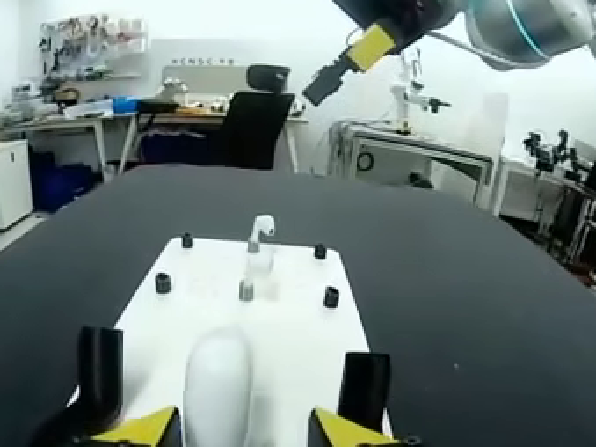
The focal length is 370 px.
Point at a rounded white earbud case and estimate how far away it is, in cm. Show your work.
Location: (217, 398)
Edges: (182, 395), (251, 400)
Apparent span = sqrt((251 - 182)**2 + (400 - 395)**2) = 69 px
Physical span ~ 2.3 cm
Depth = focal length * physical span / apparent span = 370 * 2.3 / 69 = 12.3 cm
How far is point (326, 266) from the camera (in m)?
0.317
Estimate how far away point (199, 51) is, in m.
2.664
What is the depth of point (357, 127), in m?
2.229
